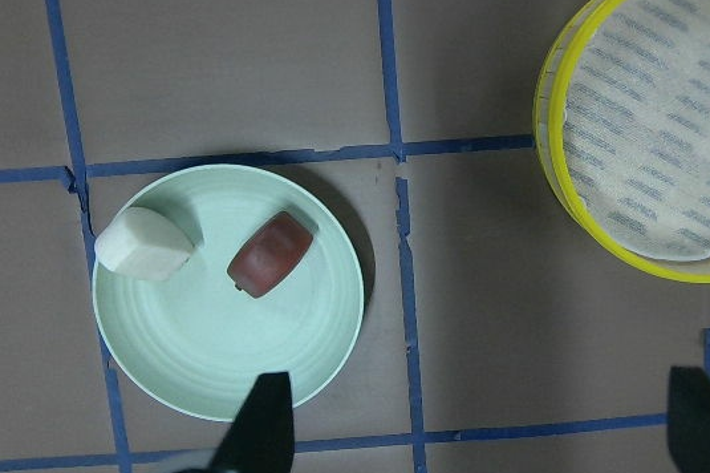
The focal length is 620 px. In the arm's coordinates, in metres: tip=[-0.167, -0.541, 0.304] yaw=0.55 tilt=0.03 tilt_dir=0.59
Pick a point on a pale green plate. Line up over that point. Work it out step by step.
Pale green plate: pixel (190, 336)
Spot straight below the gripper: (434, 194)
Offset right in the picture ~ -0.194 m
Offset up in the picture ~ -0.108 m
Picture right, in the arm's axes = (cos(yaw), sin(yaw)) = (cos(0.55), sin(0.55)) = (0.853, 0.523)
Picture up, in the arm's axes = (-sin(yaw), cos(yaw)) = (-0.523, 0.853)
Move = offset right * picture right + offset up * picture up = -0.194 * (0.853, 0.523) + (-0.108) * (-0.523, 0.853) = (-0.109, -0.194) m
Goal = tip + move = (-0.167, -0.541) + (-0.109, -0.194) = (-0.276, -0.735) m
Length of the move = sqrt((-0.109)**2 + (-0.194)**2) = 0.223 m
Already lined up (within 0.02 m)? 0.223 >= 0.02, so no
